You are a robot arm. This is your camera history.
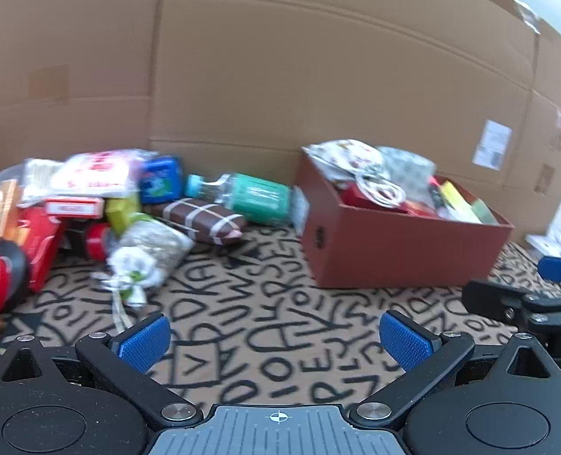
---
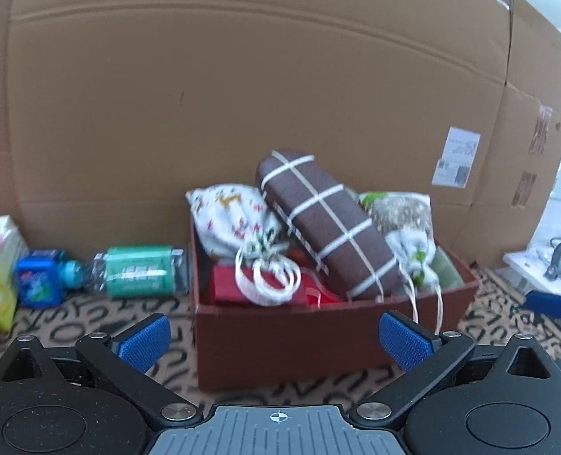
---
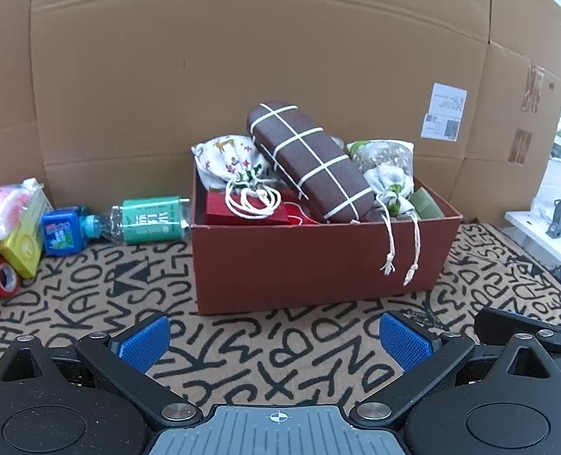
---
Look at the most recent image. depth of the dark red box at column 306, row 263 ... 31.0 cm.
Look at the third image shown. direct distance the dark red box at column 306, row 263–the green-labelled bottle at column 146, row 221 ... 21.9 cm.
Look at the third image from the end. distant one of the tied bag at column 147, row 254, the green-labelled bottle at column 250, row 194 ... The green-labelled bottle.
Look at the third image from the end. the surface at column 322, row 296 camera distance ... 37.3 cm.
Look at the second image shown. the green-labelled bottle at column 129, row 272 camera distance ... 34.3 cm.
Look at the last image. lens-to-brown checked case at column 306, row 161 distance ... 30.3 cm.
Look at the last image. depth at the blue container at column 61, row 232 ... 36.3 cm.
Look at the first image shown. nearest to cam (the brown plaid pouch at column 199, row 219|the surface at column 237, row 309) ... The surface at column 237, row 309.
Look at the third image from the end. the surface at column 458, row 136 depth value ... 51.9 cm.
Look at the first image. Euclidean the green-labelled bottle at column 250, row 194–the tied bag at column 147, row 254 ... 18.0 cm.
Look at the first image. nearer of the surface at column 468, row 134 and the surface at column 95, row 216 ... The surface at column 95, row 216.
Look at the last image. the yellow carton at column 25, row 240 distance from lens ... 32.9 cm.
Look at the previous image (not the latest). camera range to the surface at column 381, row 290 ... 25.6 cm.
